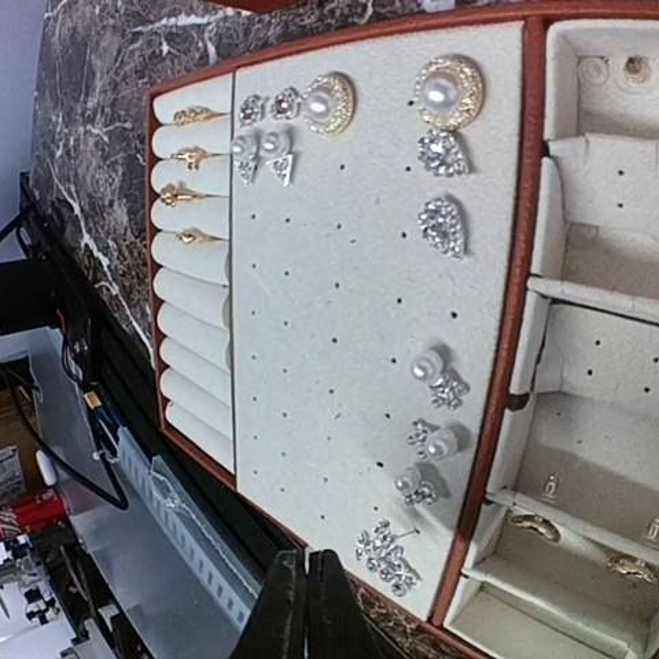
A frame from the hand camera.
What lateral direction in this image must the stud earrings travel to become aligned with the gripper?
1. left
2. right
1.
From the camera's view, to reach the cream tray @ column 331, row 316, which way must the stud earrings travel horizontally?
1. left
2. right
1.
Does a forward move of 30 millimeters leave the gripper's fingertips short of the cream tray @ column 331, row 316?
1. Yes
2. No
1.
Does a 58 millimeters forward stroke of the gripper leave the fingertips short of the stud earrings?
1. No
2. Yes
1.
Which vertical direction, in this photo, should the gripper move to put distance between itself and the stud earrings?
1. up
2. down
2.
